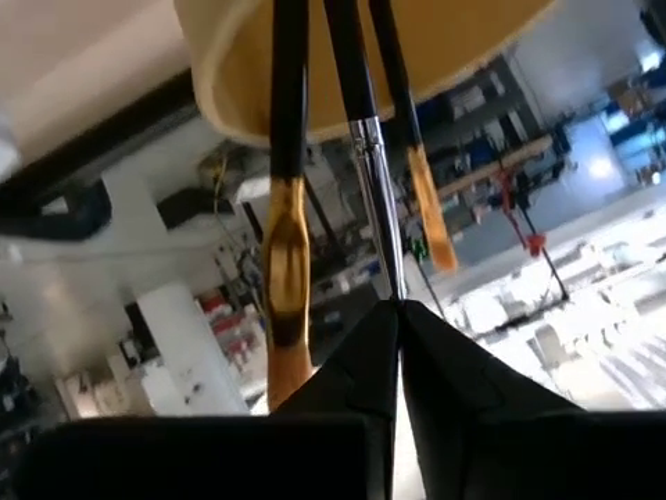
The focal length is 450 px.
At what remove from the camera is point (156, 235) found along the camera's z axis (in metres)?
3.829

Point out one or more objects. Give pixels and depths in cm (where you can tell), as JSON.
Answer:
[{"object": "yellow paper cup", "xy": [321, 86]}, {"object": "thin silver-ferruled brush", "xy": [372, 165], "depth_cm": 10.2}]

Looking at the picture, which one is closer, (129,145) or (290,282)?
(290,282)

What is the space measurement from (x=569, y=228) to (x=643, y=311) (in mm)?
1116

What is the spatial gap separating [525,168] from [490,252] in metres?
1.980

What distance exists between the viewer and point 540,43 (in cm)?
320.5

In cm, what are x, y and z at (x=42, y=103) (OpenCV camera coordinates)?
(-14.4, -7.3, 23.1)

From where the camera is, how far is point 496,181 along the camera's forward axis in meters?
2.666

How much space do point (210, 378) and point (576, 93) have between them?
17.478 ft

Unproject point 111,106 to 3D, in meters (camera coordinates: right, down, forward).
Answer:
(-0.123, -0.080, 0.258)

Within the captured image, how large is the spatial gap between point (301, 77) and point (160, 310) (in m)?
6.240

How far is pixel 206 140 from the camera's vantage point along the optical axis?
2.554 metres

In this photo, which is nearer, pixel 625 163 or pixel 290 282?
pixel 290 282

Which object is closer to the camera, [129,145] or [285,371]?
[285,371]

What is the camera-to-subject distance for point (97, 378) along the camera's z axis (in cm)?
597.4

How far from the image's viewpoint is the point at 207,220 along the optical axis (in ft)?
10.911

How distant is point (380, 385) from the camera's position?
6.5 centimetres

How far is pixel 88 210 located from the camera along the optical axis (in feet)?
1.086
